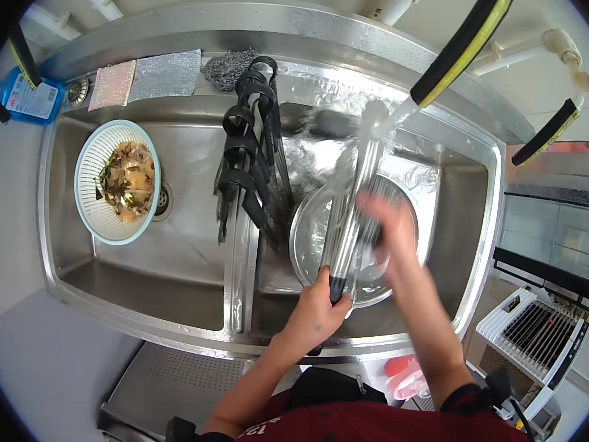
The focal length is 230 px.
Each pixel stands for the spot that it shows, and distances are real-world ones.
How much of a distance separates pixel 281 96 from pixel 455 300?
61.0 centimetres

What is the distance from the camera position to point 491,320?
873 millimetres

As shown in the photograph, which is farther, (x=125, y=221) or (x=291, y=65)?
(x=125, y=221)

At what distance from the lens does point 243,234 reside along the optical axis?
34.5cm

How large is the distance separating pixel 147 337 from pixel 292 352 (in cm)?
34.1

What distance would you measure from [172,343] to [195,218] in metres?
0.31

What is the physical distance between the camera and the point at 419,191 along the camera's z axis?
0.57 metres

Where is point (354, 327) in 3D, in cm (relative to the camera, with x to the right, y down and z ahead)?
(14.2, 25.4, 48.4)

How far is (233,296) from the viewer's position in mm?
357

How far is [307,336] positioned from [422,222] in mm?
518

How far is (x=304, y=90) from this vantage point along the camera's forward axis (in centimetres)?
31.8

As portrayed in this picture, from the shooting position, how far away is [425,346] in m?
0.23

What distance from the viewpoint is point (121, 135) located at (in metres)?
0.42

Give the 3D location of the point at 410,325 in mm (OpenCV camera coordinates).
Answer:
(151, 139, 246)

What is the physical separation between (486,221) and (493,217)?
28 millimetres

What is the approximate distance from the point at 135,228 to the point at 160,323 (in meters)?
0.27

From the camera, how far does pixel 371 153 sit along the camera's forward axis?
242mm

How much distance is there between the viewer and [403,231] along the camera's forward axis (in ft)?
0.75

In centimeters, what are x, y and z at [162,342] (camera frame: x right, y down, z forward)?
(-27.3, 24.7, 35.4)
